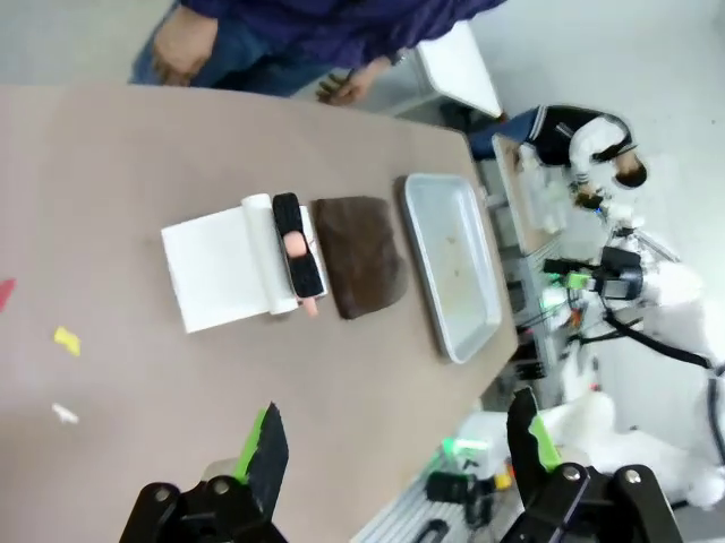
Could you estimate how far the spot at pixel <170, 49> is from the camera, in cm? Round it. Tell me briefly.

Depth: 47 centimeters.

Depth to the spot at pixel <645, 144>, please. Measure in cm. Round it. Tell me briefly.

282 centimeters, roughly.

For this photo, is the spot at pixel <578, 102> or the spot at pixel <129, 40> closer to the camera? Tell me briefly.

the spot at pixel <129, 40>

What depth does the camera see the spot at pixel <648, 510> at, in cm? Round it. Tell me briefly.

7 centimeters from the camera.

